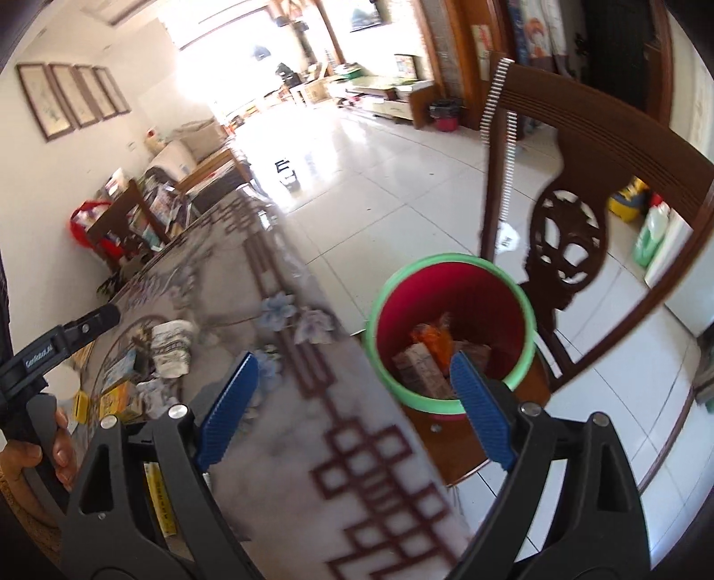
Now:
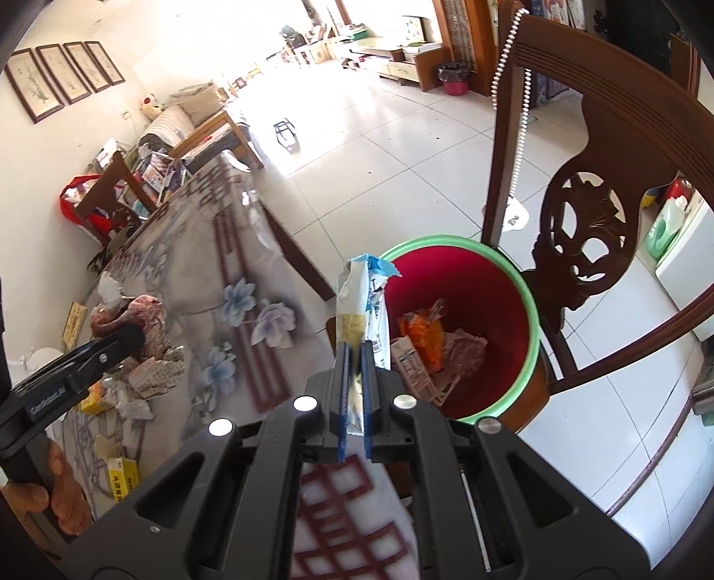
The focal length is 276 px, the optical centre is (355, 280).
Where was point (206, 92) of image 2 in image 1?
[208, 128]
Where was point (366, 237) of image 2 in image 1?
[368, 269]
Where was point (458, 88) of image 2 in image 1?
[449, 124]
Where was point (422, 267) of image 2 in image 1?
[430, 283]
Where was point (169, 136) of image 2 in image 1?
[174, 171]
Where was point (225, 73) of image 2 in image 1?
[224, 111]
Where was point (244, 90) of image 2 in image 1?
[242, 129]
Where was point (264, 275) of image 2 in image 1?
[301, 288]
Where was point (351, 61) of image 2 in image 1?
[346, 101]
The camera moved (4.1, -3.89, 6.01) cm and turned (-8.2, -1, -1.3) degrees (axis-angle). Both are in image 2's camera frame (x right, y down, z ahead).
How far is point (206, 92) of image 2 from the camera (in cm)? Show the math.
Same point in image 1: (208, 128)
Lens distortion: too large to triangulate
Depth by eye ≈ 236.2 cm
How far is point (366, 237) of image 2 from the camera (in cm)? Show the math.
Same point in image 1: (368, 269)
Lens distortion: small
Without the rotation = (368, 269) rotated by (8.2, 1, 1.3) degrees = (374, 229)
Parallax in x = 374 - 366 = 8 px, too small to triangulate
Depth by eye ≈ 127.3 cm
